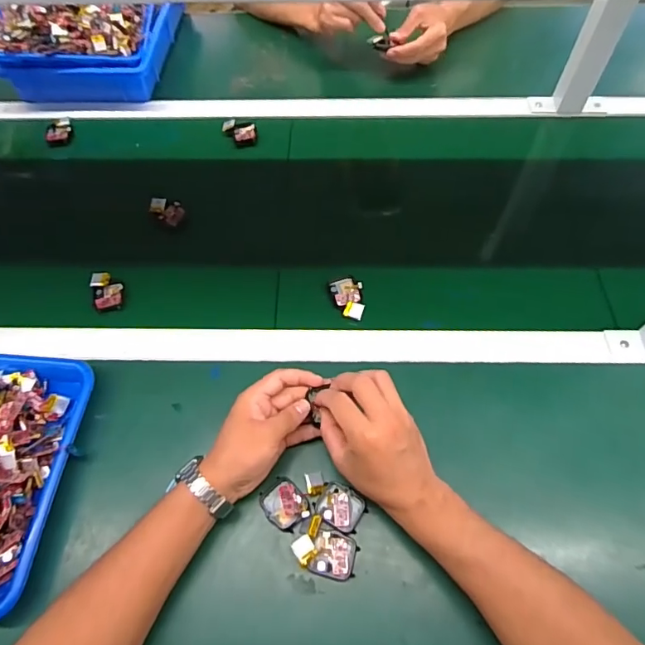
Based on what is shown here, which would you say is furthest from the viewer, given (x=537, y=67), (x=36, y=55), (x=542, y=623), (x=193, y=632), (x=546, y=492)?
(x=537, y=67)

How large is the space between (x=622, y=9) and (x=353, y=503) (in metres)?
0.695

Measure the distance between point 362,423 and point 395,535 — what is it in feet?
0.434

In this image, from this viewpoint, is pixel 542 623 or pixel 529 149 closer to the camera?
pixel 542 623

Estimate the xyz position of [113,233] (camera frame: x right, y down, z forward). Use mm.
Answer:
(-478, -204, 1082)

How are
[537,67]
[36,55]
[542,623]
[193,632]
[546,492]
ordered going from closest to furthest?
[542,623]
[193,632]
[546,492]
[36,55]
[537,67]

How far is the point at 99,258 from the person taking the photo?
1.089 metres

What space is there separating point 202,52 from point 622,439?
97.3 centimetres

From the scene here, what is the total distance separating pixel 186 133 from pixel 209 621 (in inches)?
26.23

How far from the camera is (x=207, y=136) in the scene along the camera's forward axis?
742 mm

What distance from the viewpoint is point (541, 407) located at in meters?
0.509

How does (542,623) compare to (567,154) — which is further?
(567,154)

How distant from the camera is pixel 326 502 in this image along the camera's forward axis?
0.458 m

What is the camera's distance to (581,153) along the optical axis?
0.788 m

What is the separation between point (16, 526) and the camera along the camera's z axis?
0.443 meters

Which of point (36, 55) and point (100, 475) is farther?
point (36, 55)

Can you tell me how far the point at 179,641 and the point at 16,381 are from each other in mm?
313

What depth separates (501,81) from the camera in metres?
0.855

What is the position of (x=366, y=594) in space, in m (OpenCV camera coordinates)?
(0.040, 0.248, 0.430)

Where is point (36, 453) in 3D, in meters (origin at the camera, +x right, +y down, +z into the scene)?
(-0.290, 0.132, 0.478)

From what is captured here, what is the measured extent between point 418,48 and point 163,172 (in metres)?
0.558

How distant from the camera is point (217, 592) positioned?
42.9 centimetres

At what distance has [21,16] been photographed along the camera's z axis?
2.372ft
